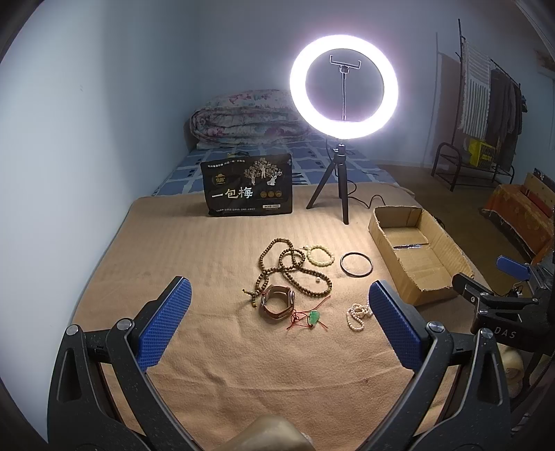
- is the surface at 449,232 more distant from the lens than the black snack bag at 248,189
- yes
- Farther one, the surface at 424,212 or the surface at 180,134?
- the surface at 180,134
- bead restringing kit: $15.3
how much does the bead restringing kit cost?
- it costs $15.3.
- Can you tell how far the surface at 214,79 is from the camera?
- ~129.0 centimeters
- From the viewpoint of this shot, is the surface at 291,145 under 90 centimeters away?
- no
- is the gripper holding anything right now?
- no, it's empty and open.
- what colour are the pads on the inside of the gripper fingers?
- they're blue.
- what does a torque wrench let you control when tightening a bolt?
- it lets you control how much twisting force you put on the bolt.
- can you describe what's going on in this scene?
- a table covered in a brown cloth has beaded jewellery, a watch-like band, a dark printed bag and an open cardboard box on it. a lit ring light on a tripod stands towards the back, with folded bedding behind it and a clothes rack off to the right. a black gripper reaches in from the bottom of the view.
